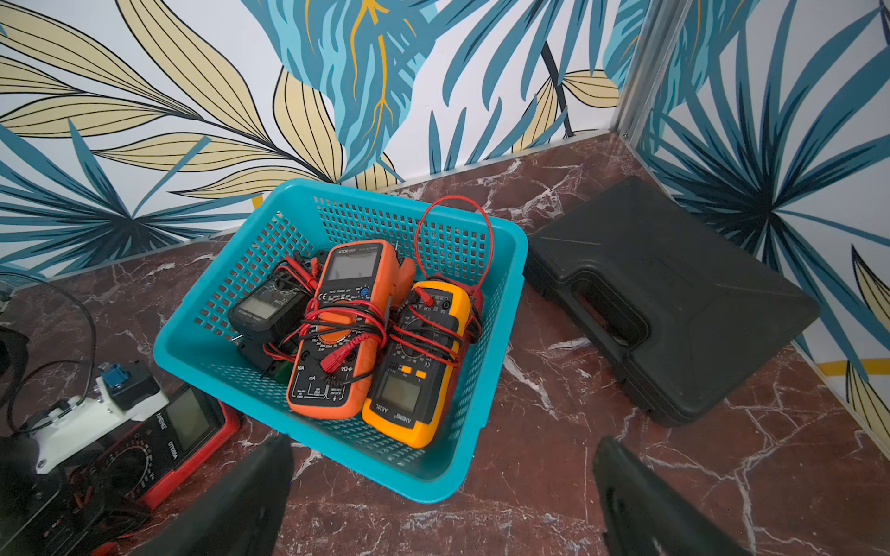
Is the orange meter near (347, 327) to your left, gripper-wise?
Yes.

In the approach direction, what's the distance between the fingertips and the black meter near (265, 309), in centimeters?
The black meter near (265, 309): 24 cm.

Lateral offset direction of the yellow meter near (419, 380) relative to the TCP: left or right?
It's left for the yellow meter near (419, 380).

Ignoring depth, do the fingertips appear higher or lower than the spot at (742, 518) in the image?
The fingertips are higher in the image.

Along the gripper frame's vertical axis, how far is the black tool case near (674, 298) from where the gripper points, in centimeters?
Move the gripper 8 cm down.

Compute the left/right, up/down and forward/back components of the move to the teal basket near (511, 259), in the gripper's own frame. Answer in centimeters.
Measured from the fingertips in the gripper's own frame, the teal basket near (511, 259) lies 8 cm to the right, 5 cm down and 25 cm forward.

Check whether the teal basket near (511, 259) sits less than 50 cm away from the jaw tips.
Yes.

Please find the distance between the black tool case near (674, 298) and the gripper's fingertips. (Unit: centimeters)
34 cm in a straight line.

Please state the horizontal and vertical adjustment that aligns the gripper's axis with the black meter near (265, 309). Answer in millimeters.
Aligning the claw with the black meter near (265, 309) in the end effector's frame takes 201 mm to the left and 107 mm down.

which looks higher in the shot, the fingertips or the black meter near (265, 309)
In the shot, the black meter near (265, 309) appears higher than the fingertips.

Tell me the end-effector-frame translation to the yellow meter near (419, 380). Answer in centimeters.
The TCP reaches the yellow meter near (419, 380) after a tool-frame translation of 2 cm to the left, 12 cm down and 15 cm forward.

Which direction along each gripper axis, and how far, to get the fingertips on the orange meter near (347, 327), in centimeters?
Move the gripper 9 cm to the left, 9 cm down and 18 cm forward.

